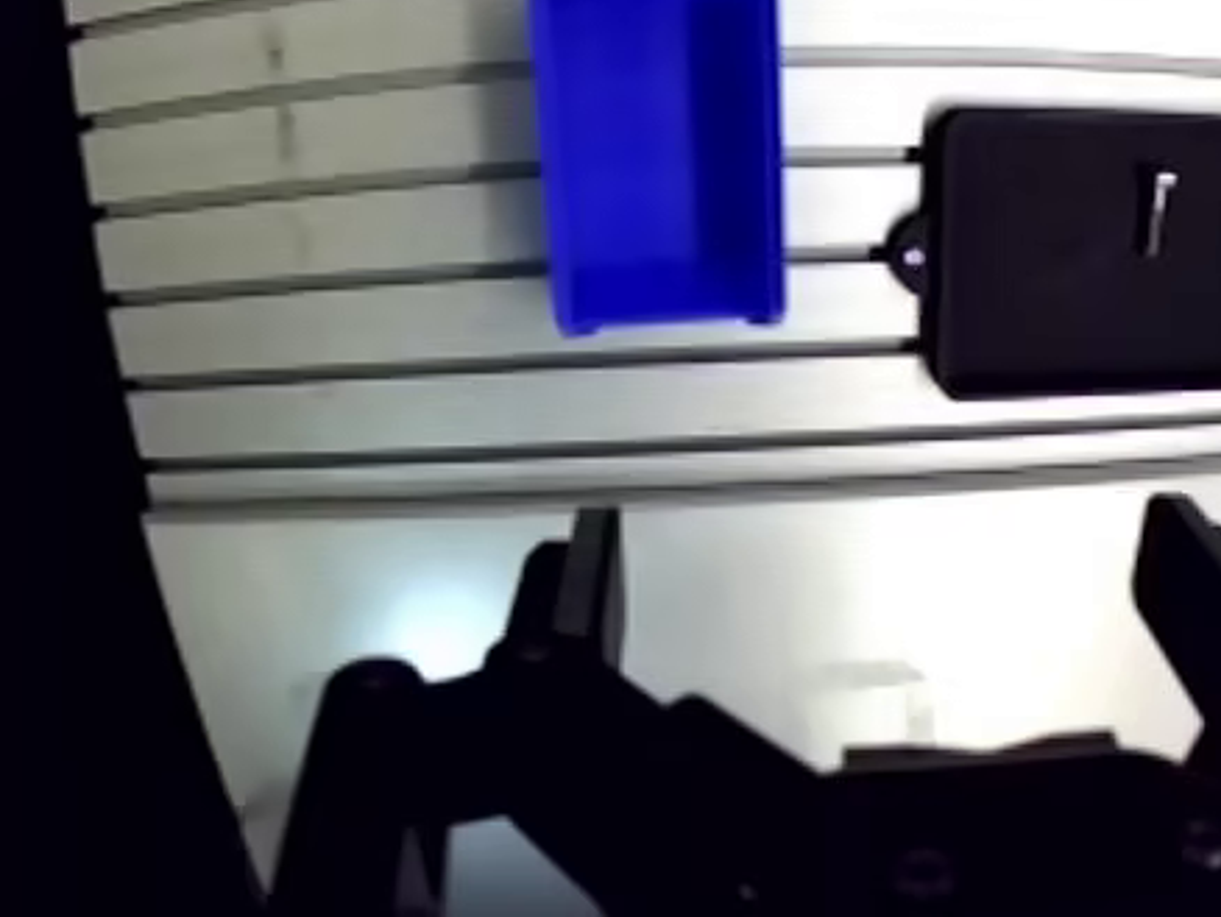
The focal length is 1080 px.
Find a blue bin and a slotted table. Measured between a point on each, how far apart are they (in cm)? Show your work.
Blue bin: pixel (659, 143), depth ≈ 50.5 cm
Slotted table: pixel (358, 399), depth ≈ 55.1 cm
Difference in the image plane ≈ 20.3 cm
Depth difference = 55.1 - 50.5 = 4.6 cm
Straight-line distance = √(difference in the image plane² + depth difference²) = √(20.3² + 4.6²) = 20.8 cm
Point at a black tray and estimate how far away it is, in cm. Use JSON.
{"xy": [999, 330], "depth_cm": 54.0}
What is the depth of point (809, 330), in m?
0.544
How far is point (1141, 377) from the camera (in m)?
0.551
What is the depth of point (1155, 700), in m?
0.629
